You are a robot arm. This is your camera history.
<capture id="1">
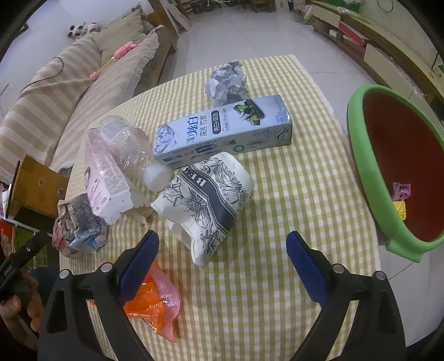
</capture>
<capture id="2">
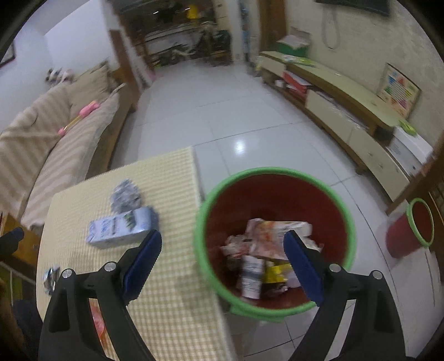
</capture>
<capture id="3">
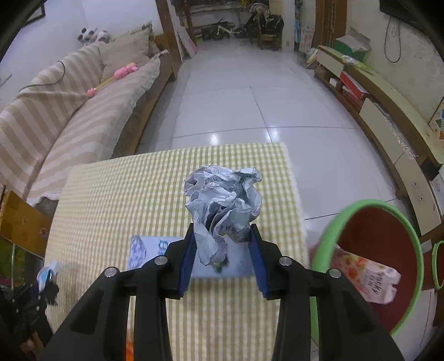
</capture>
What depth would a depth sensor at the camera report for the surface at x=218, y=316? 161 mm
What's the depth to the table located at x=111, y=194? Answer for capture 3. 270 mm
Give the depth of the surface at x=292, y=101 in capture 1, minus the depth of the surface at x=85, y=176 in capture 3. -115 mm
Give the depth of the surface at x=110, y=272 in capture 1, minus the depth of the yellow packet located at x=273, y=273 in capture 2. -244 mm
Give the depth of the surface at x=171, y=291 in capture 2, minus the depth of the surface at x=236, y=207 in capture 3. 102 mm
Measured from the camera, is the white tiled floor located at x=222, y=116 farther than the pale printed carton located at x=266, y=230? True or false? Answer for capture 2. true
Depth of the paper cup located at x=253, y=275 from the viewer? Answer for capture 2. 283 mm
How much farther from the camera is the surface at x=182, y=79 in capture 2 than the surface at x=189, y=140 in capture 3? 1148 mm
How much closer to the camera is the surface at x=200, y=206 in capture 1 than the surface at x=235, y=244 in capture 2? 209 mm
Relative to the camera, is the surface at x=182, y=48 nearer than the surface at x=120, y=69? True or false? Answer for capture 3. false
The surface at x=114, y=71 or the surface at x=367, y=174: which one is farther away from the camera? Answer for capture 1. the surface at x=114, y=71
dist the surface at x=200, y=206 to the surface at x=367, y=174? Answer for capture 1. 158 mm
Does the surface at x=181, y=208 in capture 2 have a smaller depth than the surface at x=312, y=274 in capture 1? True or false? false
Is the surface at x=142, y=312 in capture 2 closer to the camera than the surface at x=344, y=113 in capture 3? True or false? true
